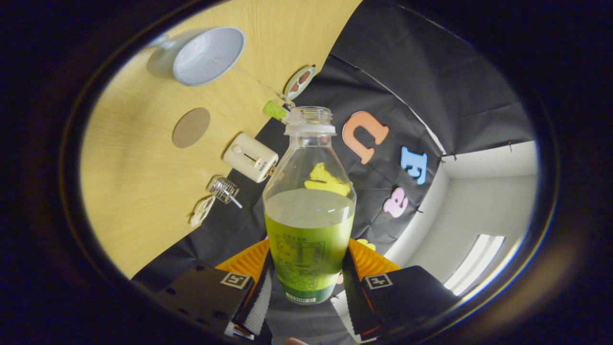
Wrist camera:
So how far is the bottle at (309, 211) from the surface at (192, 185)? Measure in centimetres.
51.0 cm
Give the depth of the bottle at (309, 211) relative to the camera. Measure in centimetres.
9.0 cm
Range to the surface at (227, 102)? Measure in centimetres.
31.2 cm
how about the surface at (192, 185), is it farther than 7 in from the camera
yep
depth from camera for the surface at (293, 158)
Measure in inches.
4.0 in
